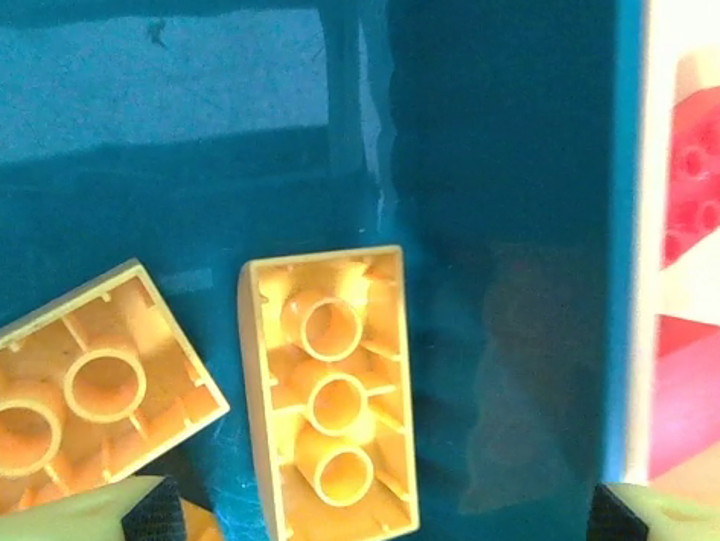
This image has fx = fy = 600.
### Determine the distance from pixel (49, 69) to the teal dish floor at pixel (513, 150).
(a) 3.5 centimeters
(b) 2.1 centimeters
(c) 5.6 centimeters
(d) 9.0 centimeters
(d) 9.0 centimeters

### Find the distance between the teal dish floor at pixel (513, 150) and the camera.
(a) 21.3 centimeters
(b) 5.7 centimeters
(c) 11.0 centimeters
(c) 11.0 centimeters

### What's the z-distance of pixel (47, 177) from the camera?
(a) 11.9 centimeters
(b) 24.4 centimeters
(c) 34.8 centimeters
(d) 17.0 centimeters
(a) 11.9 centimeters

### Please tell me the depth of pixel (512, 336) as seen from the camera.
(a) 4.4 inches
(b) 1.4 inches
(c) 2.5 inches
(a) 4.4 inches

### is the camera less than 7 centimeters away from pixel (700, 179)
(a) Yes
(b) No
(b) No

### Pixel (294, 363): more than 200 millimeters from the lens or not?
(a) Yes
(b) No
(b) No

